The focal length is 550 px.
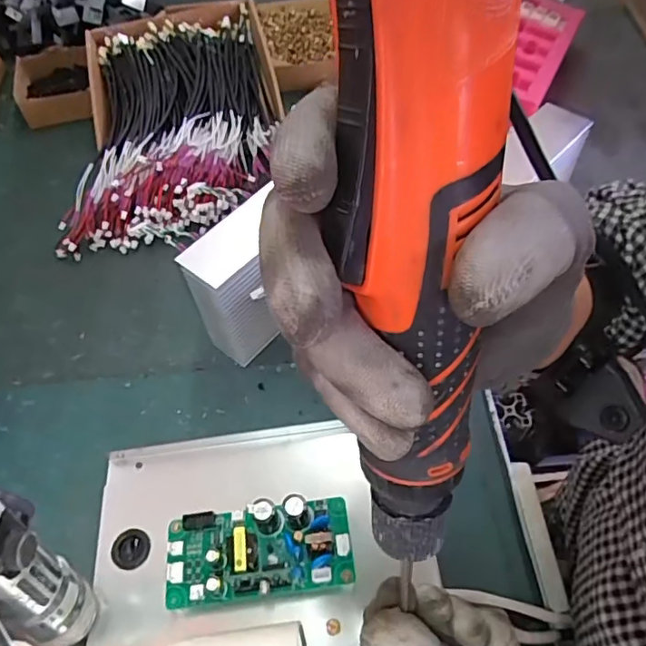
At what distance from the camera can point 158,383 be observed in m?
0.633

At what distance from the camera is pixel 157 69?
0.852m

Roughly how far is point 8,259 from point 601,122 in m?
0.903

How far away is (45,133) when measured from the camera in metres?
0.899

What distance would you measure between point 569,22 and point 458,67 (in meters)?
0.952

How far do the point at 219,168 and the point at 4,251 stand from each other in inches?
12.48

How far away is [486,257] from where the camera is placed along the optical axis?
134 mm

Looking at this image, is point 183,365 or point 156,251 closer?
point 183,365

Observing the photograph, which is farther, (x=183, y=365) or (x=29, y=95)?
(x=29, y=95)

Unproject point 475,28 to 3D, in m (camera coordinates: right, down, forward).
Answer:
(0.032, -0.062, 0.115)

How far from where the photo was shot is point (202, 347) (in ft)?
2.164

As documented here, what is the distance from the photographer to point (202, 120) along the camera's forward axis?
78.1cm

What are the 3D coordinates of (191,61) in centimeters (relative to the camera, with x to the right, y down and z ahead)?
(-20.1, -40.3, 85.2)

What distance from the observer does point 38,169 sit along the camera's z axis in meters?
0.856

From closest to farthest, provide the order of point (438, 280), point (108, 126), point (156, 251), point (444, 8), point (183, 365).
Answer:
1. point (444, 8)
2. point (438, 280)
3. point (183, 365)
4. point (156, 251)
5. point (108, 126)

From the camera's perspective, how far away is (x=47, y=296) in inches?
28.16

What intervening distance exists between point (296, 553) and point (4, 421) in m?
0.431

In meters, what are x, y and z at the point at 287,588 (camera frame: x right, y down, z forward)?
(-0.022, 0.167, 0.347)

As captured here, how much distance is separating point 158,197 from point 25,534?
54.4 centimetres

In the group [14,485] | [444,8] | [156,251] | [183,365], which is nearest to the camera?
[444,8]

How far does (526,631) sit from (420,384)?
1.314 ft

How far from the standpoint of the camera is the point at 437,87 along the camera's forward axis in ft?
0.398
